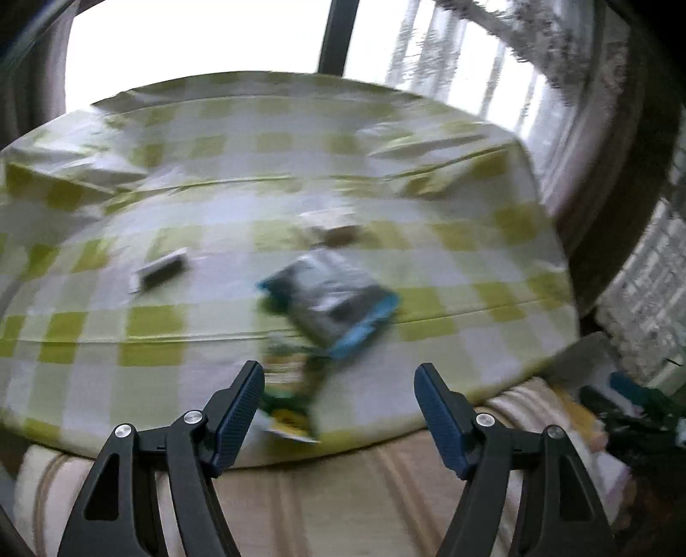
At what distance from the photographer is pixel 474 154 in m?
0.337

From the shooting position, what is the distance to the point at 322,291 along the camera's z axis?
0.630ft

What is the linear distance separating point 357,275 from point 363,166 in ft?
0.864

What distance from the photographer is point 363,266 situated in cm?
25.1

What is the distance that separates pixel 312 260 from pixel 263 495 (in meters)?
0.169

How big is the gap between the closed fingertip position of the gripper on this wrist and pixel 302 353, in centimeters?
3.5

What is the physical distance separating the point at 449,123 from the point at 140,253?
0.527 meters

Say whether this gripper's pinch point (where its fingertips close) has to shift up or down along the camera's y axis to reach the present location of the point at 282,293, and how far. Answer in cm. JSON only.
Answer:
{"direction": "up", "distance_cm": 3.7}

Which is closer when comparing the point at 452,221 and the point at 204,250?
the point at 204,250

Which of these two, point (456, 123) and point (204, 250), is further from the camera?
point (456, 123)

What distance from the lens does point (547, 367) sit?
0.708ft

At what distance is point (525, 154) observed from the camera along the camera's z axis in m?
0.307

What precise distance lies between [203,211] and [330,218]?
0.500ft

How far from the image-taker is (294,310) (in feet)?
0.620

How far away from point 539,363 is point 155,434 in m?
0.305

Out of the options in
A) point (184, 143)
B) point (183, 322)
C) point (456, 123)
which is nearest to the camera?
point (183, 322)

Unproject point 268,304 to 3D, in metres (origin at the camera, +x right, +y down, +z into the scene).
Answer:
(-0.055, 0.006, 0.203)

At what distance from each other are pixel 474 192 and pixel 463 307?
213 mm

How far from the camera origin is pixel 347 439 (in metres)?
0.147

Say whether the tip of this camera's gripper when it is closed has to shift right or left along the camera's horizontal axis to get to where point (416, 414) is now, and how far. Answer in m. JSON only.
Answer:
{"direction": "right", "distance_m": 0.054}

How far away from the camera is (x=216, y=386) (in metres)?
0.153

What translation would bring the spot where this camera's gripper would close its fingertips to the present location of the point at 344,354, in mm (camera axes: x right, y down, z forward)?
(4, 5, 47)

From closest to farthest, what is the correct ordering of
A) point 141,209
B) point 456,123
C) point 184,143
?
point 141,209 → point 184,143 → point 456,123

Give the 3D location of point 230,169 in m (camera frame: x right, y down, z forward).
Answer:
(-0.157, -0.184, 0.330)

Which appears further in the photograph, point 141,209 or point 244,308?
point 141,209

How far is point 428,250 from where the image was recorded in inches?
11.43

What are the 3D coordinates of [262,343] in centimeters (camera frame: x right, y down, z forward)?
(-5.4, 3.3, 18.0)
